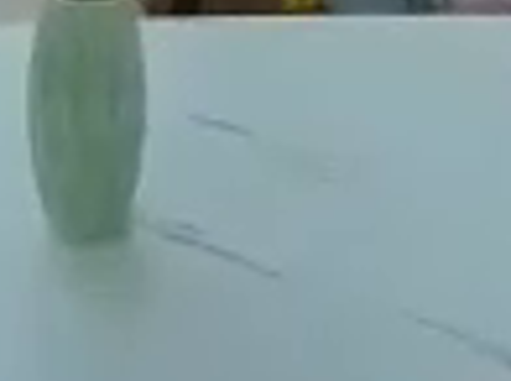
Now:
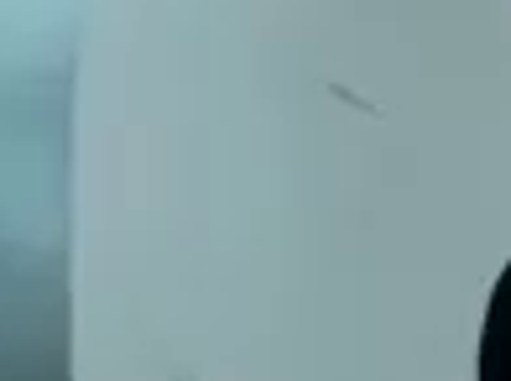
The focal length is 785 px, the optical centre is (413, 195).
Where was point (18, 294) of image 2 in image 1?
out of view
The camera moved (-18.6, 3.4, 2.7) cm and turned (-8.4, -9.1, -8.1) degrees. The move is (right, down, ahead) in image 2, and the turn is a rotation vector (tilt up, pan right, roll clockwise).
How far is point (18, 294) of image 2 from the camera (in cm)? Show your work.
Same point in image 1: out of view, so can't triangulate
Depth ~ 108.6 cm
